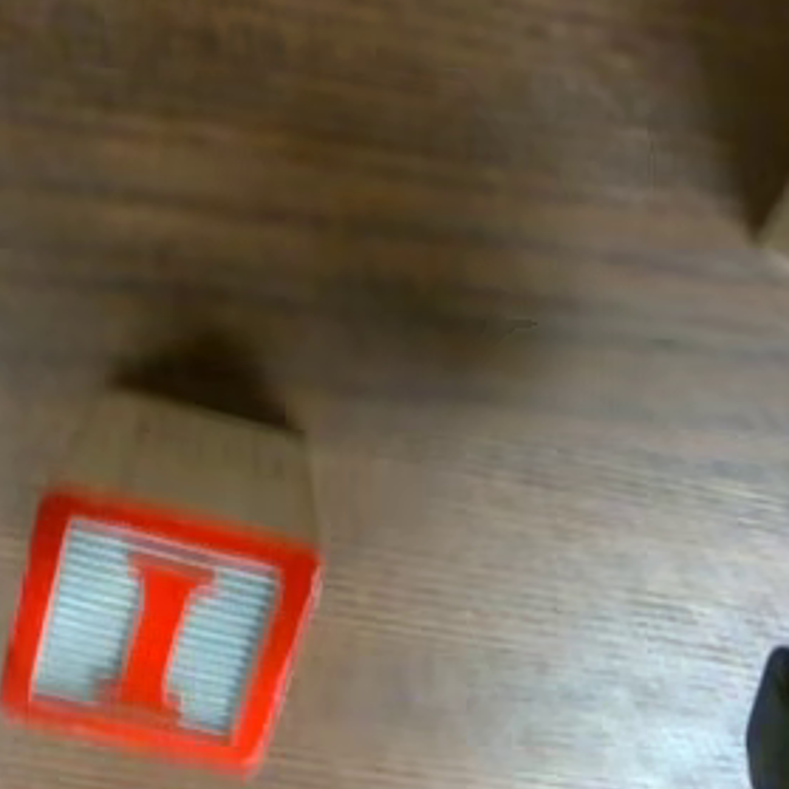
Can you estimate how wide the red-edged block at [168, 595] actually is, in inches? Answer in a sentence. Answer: The red-edged block at [168, 595] measures 1.1 in across.
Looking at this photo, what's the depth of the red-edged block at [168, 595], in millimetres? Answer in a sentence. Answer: From the viewpoint of this photo, the red-edged block at [168, 595] is 96 mm away.
